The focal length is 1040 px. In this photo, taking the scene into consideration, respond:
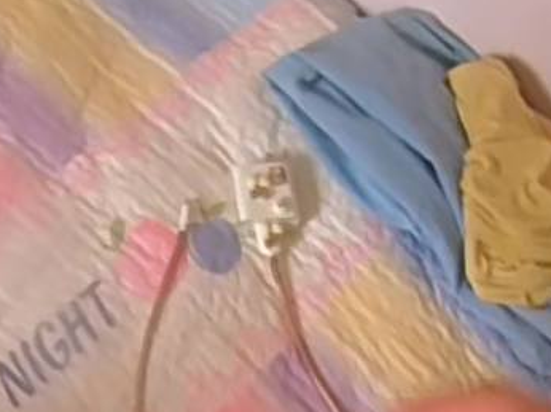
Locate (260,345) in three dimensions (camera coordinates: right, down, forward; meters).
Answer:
(-0.013, 0.121, 0.906)

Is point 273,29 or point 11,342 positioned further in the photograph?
point 273,29

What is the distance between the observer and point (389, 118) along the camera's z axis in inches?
38.02

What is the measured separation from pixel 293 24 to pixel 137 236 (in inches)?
11.85

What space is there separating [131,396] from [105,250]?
5.49 inches

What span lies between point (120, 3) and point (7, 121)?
188 mm

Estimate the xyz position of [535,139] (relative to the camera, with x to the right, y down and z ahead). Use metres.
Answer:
(0.239, -0.062, 0.980)

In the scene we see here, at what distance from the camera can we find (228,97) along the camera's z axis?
3.408 feet

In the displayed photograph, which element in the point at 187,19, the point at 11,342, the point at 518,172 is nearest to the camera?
the point at 11,342

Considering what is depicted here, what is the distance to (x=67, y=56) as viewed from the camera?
1031 mm

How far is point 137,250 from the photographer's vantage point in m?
0.93

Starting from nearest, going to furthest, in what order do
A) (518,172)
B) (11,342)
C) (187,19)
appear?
(11,342)
(518,172)
(187,19)

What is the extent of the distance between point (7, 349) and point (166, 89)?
0.31 metres

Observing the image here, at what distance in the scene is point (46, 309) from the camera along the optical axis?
2.916 feet

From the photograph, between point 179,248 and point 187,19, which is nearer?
point 179,248

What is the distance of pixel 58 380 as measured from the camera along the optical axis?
85.8cm

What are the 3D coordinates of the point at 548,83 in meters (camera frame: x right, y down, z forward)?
(0.281, -0.127, 1.098)

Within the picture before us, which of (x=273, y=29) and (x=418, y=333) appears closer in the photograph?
(x=418, y=333)

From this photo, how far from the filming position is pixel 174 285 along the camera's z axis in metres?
0.92

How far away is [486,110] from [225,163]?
0.25m

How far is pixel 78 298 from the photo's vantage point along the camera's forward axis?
2.940 ft

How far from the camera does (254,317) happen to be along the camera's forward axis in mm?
921

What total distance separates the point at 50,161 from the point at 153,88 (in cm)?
13.5
